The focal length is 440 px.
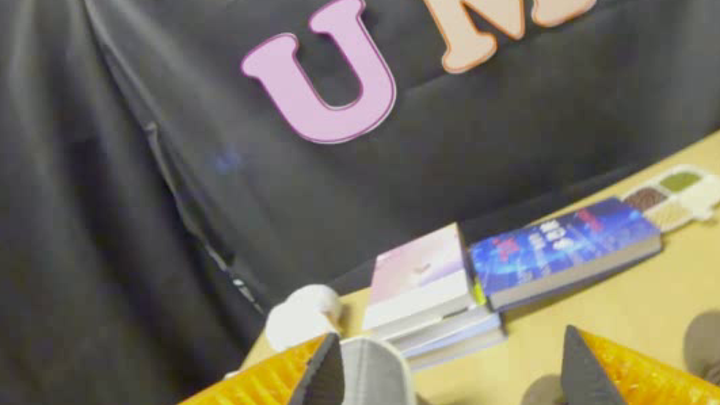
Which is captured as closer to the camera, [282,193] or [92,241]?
[92,241]

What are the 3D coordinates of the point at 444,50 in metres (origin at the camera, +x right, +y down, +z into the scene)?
(0.159, -0.348, 0.829)

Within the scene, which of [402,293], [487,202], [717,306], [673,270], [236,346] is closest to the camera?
[717,306]

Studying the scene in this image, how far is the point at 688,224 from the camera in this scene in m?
0.529

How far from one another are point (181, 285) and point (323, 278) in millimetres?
356

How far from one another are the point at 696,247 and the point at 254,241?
0.934 m

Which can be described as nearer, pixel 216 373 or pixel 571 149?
pixel 571 149

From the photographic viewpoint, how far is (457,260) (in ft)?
2.058

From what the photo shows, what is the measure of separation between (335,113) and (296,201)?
0.824 feet

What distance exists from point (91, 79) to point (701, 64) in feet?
4.605

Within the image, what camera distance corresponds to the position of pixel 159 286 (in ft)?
3.158

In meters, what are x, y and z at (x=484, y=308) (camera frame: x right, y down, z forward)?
(0.156, 0.160, 0.546)

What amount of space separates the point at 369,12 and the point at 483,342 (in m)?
0.728

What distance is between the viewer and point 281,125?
3.155ft

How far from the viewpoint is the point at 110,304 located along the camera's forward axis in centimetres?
82.9

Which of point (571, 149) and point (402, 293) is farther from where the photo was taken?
point (571, 149)

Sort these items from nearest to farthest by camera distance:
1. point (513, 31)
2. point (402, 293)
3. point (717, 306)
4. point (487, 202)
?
1. point (717, 306)
2. point (402, 293)
3. point (513, 31)
4. point (487, 202)

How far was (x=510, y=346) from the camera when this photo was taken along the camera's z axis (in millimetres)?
513

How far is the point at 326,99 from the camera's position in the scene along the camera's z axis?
922 mm

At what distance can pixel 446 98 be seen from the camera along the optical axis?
2.844ft

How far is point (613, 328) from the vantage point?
0.436 meters

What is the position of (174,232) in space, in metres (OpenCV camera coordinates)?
(-0.461, 0.089, 1.029)

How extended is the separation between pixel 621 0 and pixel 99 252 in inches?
49.62
